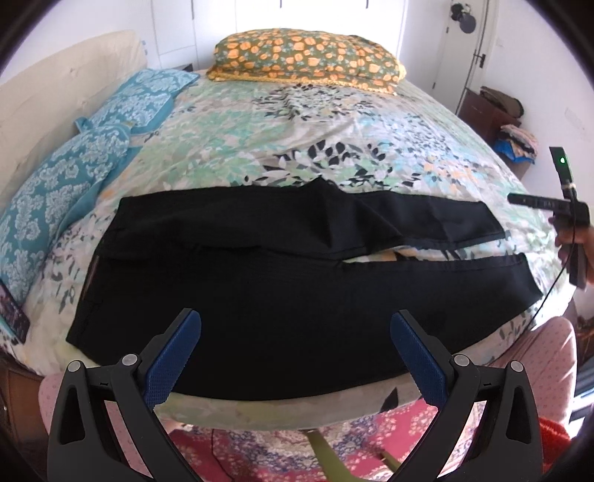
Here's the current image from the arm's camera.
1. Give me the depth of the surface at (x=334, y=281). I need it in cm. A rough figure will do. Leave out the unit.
33
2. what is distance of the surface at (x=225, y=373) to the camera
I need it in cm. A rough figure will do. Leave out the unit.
25
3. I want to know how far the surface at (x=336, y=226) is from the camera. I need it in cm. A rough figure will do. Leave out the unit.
37
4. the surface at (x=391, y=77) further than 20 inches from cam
Yes.
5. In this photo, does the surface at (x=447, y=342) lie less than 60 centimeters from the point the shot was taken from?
Yes.
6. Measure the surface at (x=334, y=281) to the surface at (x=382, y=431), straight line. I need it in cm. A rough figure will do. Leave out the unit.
61
